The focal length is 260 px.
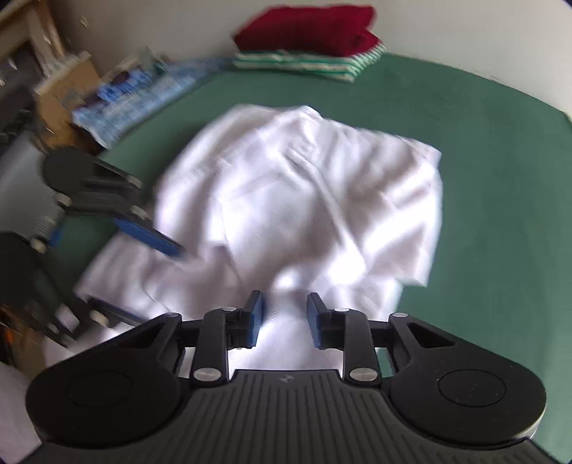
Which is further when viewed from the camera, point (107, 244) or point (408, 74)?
point (408, 74)

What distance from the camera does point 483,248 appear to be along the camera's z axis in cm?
16.8

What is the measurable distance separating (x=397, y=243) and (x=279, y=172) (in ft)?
0.345

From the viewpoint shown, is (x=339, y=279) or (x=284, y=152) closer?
(x=339, y=279)

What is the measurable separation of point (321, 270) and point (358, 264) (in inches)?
1.10

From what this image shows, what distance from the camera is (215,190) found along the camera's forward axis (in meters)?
0.204

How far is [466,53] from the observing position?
363mm

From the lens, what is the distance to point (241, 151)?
217 millimetres

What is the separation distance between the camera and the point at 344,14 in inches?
12.97

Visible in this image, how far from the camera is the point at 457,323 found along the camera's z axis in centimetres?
14.2

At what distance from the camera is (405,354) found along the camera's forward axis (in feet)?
0.217

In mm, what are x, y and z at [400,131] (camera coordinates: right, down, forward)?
(133, -119, 270)

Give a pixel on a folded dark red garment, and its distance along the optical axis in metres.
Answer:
(307, 30), 0.350 metres

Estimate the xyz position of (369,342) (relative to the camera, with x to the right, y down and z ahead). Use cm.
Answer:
(2.5, 3.1, 7.1)

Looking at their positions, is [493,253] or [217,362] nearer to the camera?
[217,362]

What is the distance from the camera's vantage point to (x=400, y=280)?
166 millimetres

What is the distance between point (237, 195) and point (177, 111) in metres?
0.324

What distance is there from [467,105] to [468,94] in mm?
54
